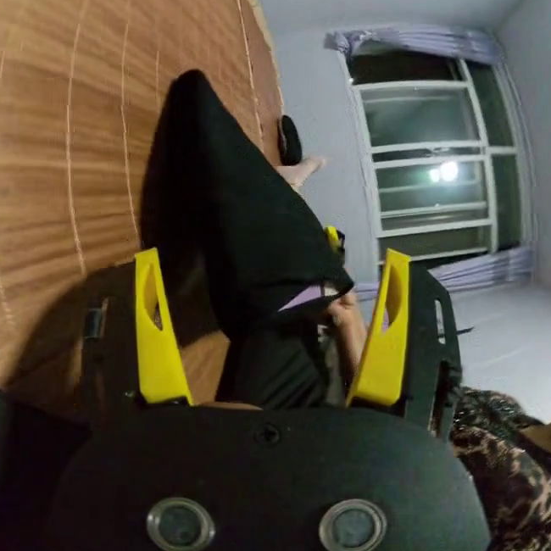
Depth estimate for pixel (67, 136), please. 13.2 cm
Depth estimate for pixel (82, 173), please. 15.7 cm
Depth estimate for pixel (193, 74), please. 26.6 cm
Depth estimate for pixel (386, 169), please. 238.1 cm
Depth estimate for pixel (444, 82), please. 184.1 cm
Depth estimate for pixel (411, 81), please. 195.1 cm
